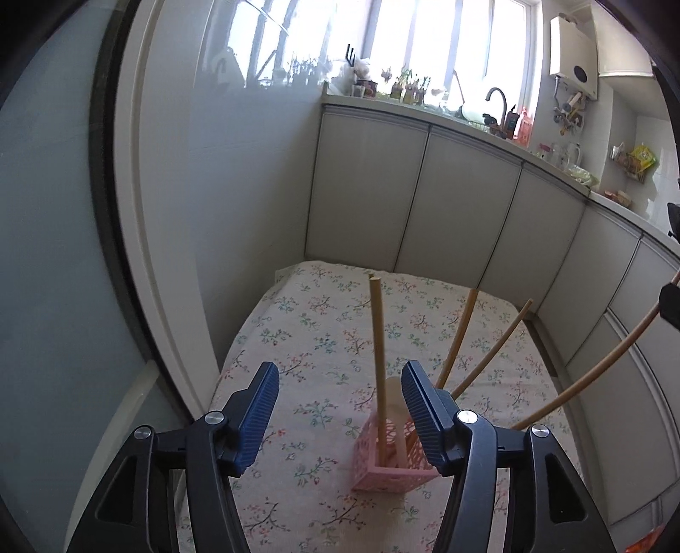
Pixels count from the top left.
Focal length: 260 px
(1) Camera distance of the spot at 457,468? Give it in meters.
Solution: 0.060 m from the camera.
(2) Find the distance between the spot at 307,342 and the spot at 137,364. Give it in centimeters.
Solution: Best guess: 27.9 cm.
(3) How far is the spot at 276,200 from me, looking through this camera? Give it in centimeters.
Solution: The depth is 69.4 cm.
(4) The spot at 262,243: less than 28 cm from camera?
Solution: no
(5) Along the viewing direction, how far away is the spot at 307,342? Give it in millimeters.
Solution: Roughly 425 mm from the viewpoint.
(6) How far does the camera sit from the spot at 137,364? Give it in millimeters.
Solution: About 176 mm.
